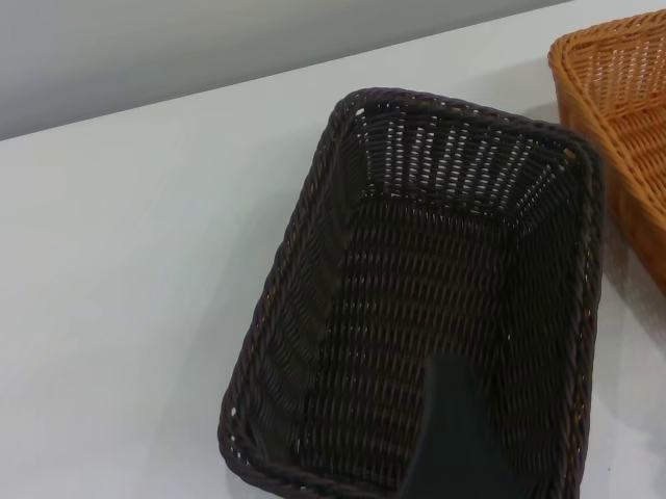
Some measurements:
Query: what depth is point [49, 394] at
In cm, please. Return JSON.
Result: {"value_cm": 47.3}
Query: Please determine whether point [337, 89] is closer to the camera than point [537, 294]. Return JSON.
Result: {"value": false}
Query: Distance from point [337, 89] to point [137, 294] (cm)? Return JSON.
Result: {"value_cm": 28.2}
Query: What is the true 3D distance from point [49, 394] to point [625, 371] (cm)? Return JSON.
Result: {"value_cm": 42.9}
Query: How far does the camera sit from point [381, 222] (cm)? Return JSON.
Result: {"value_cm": 53.6}
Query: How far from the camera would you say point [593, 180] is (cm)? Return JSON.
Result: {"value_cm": 45.3}
